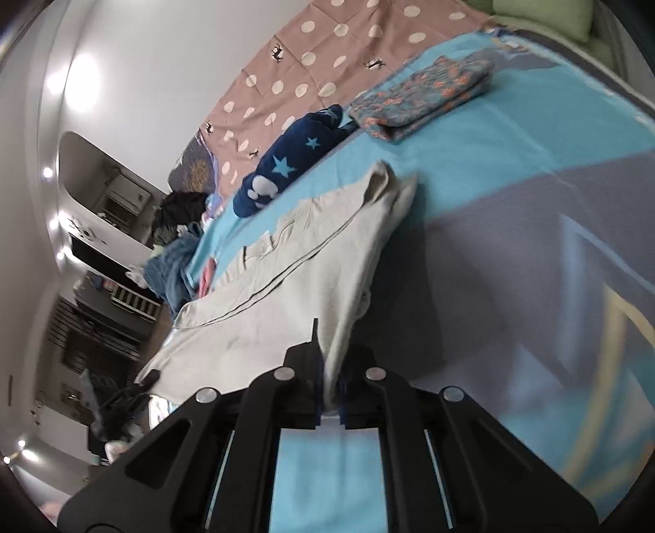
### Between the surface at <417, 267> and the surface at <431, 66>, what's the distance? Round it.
40 cm

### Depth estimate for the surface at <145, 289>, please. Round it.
364 cm

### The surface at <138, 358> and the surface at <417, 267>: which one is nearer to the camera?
the surface at <417, 267>

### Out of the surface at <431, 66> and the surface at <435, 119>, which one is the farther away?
the surface at <431, 66>

